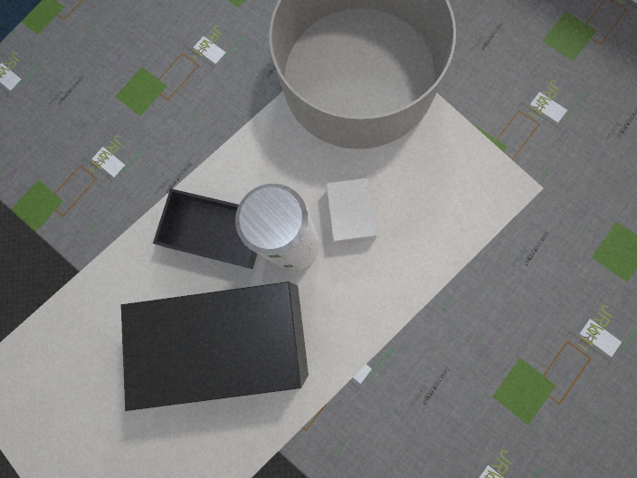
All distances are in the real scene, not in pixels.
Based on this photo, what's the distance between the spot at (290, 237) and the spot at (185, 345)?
14.1 cm

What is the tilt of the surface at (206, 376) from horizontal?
0°

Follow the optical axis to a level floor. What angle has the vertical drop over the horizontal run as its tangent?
80°

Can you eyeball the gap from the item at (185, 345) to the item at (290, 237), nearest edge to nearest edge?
1.5 cm

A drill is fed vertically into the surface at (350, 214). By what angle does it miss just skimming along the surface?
90°

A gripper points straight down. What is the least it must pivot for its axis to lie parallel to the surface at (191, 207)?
90°

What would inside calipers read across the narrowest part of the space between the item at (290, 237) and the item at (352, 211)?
1.4 cm

